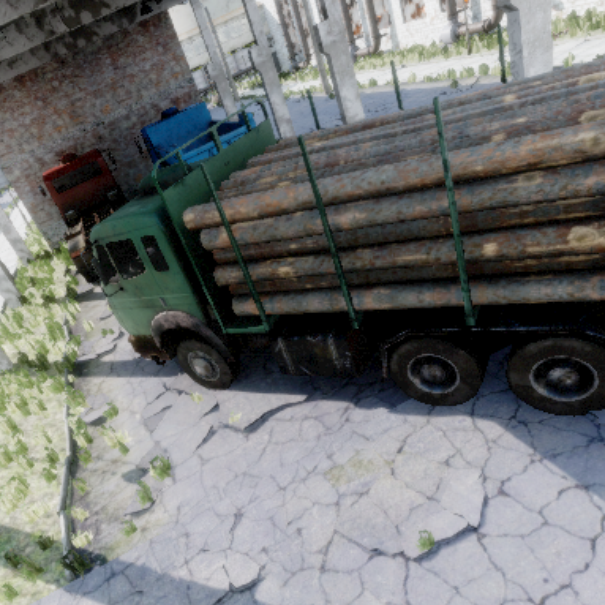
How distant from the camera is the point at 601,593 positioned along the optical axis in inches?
189

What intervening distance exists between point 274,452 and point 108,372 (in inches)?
241

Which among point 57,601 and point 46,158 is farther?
point 46,158

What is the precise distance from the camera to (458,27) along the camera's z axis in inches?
1416

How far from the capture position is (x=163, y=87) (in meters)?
26.4

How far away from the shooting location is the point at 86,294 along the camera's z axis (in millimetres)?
17887

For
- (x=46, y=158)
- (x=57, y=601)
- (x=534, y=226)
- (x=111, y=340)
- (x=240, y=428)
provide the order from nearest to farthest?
(x=534, y=226) < (x=57, y=601) < (x=240, y=428) < (x=111, y=340) < (x=46, y=158)

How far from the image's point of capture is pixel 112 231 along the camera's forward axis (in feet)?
27.7

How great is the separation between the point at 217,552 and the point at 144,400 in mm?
4705

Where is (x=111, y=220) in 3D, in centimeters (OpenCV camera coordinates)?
(-325, -134, 843)

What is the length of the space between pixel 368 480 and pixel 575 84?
5351mm

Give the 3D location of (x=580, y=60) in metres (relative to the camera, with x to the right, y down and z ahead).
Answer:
(10.15, -8.76, 21.53)

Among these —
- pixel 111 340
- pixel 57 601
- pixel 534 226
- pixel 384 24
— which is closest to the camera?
pixel 534 226

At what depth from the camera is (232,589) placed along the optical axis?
5810mm

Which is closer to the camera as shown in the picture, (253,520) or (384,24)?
(253,520)

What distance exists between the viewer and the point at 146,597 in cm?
592

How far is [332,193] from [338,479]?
3793 millimetres

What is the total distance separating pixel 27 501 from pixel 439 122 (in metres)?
8.86

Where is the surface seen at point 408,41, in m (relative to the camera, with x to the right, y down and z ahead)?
(7.71, -19.56, 42.94)

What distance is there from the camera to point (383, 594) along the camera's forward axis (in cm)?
531

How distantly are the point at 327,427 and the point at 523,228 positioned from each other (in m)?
4.00

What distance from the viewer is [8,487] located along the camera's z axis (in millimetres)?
8467
